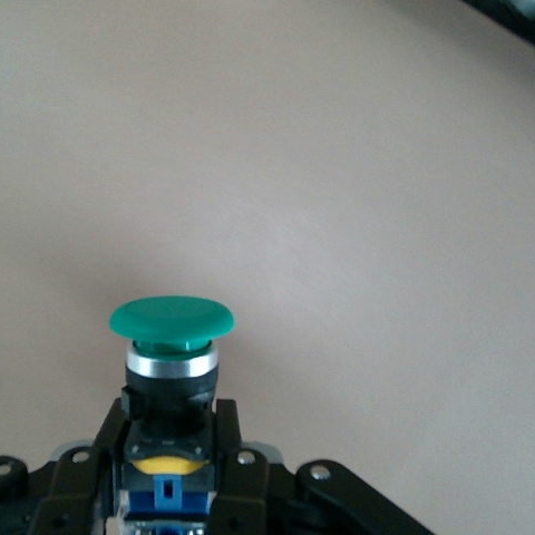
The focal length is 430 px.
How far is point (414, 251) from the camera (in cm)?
37.3
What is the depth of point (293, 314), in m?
0.379
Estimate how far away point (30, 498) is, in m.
0.107
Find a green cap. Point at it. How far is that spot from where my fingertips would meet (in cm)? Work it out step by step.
Where the fingertips would meet: pixel (177, 426), depth ≈ 16.4 cm
Green cap: pixel (172, 318), depth ≈ 14.5 cm
Forward = object depth - fingertip depth = 14.5 - 16.4 = -1.9 cm
Right of the fingertips ≈ 0.0 cm
Down from the fingertips ≈ -4.3 cm
Distance = √(forward² + right² + down²) = √((-1.9)² + 0.0² + (-4.3)²) = 4.7 cm
